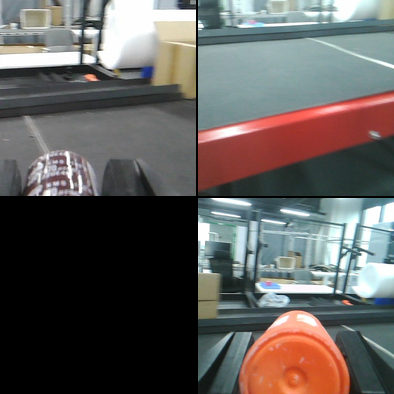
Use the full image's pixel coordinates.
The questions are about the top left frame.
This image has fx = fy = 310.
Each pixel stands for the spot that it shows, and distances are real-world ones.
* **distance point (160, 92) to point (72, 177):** 4.1 ft
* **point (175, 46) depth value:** 4.4 ft
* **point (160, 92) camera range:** 4.3 ft
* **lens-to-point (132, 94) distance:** 4.2 ft
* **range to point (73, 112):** 4.0 ft
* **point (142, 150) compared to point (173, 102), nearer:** Point (142, 150)
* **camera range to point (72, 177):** 0.3 ft
